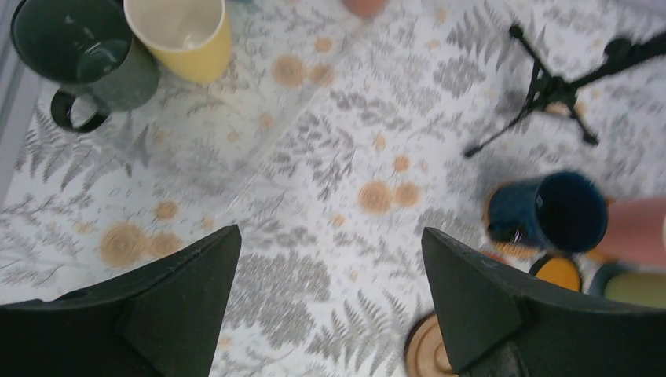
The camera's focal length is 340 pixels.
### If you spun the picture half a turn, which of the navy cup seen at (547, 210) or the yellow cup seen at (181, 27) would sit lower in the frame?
The yellow cup.

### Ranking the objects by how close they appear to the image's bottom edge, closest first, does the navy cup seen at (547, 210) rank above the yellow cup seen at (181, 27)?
Yes.

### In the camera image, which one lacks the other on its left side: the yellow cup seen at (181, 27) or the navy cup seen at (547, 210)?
The yellow cup.

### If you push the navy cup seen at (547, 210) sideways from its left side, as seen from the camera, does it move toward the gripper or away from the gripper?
Away from the gripper.

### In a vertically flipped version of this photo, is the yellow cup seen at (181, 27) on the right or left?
Left.

